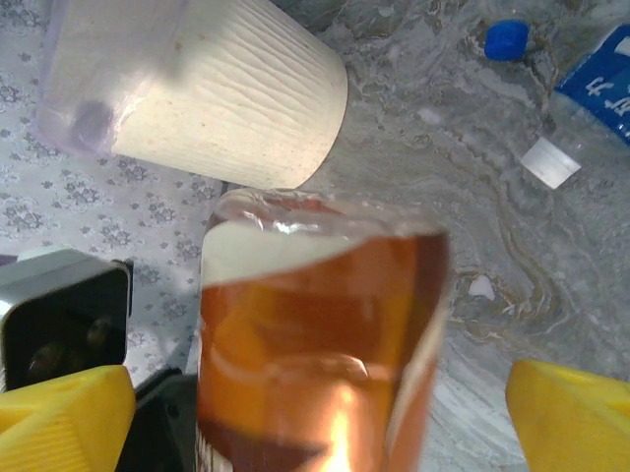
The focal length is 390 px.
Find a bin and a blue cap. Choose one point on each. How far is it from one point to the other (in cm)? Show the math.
Bin: at (236, 93), depth: about 39.1 cm
Blue cap: at (507, 39), depth: about 29.3 cm
Gap in the image plane: about 22.9 cm
Depth gap = 39.1 - 29.3 = 9.8 cm
Distance = sqrt(gap in the image plane^2 + depth gap^2) = sqrt(22.9^2 + 9.8^2) = 24.9 cm
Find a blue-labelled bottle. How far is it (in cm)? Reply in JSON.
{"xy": [600, 79], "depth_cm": 21.0}
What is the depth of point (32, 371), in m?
0.107
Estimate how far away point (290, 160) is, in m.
0.481
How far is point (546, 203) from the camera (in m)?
0.280
